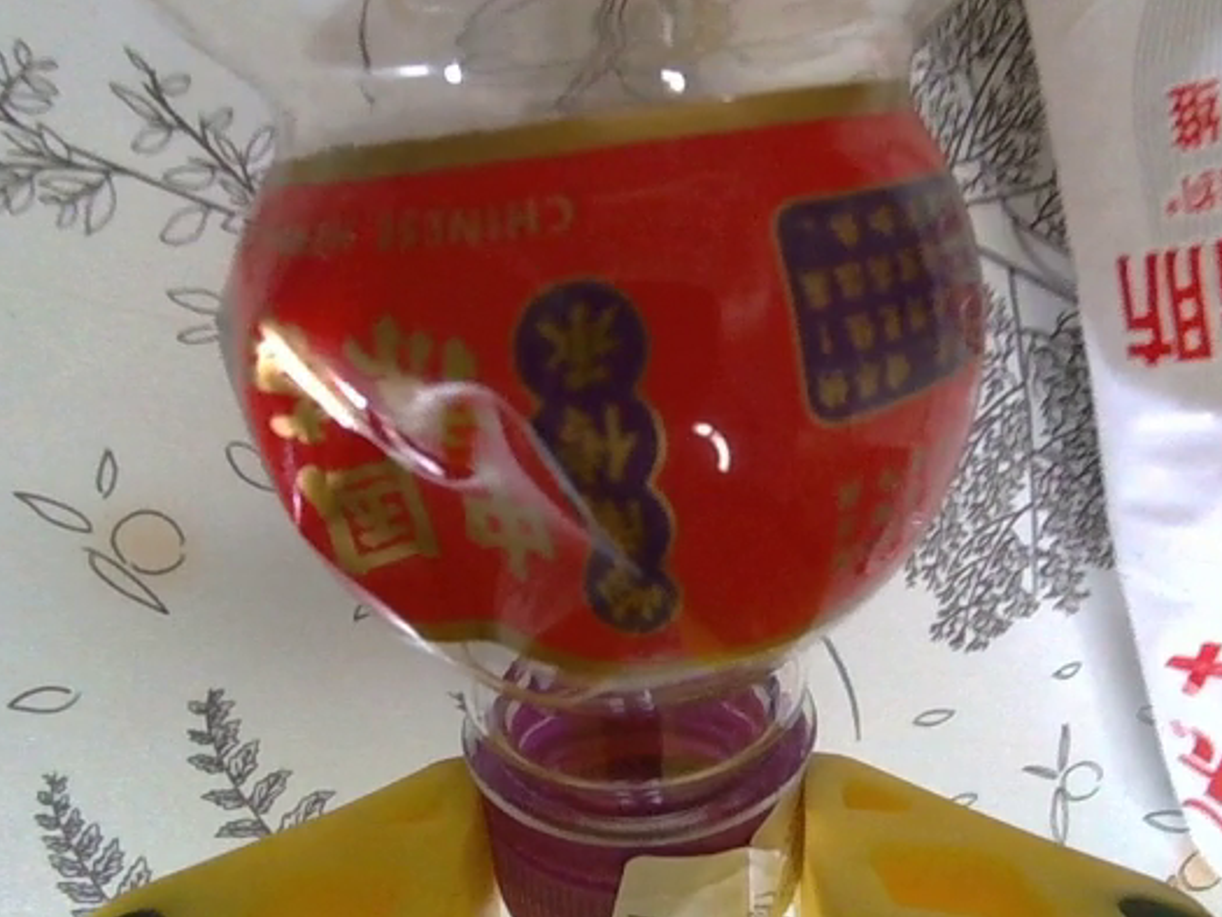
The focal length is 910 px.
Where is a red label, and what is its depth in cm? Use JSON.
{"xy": [652, 380], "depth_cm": 5.6}
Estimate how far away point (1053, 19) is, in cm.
8.7
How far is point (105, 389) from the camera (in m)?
0.094
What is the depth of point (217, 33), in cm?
8.8
